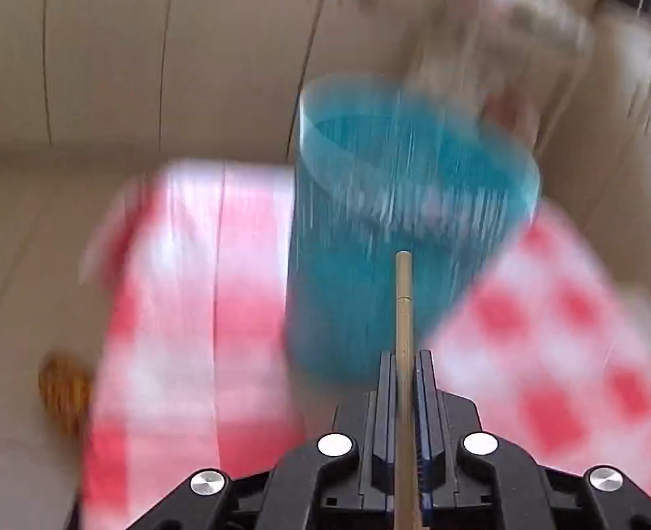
Please report the distance between the lens and point (358, 368).
24.7 centimeters
Say which is nearer to the lens: point (97, 98) or point (501, 389).
point (501, 389)
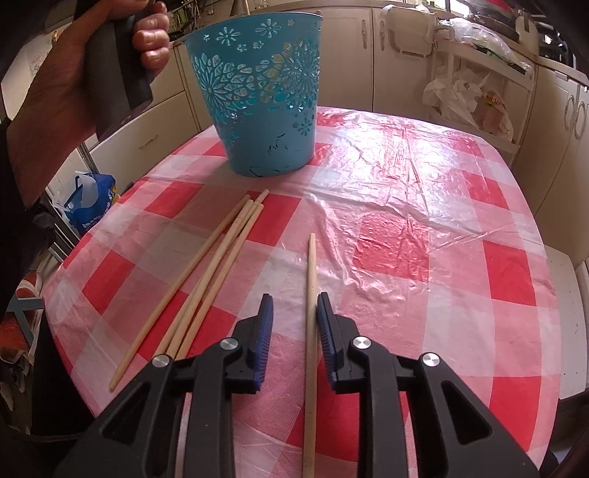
Please report the distance between the lens and point (434, 250).
14.5 centimeters
Say which is nearer to the lens: point (388, 274) or point (335, 236).
point (388, 274)
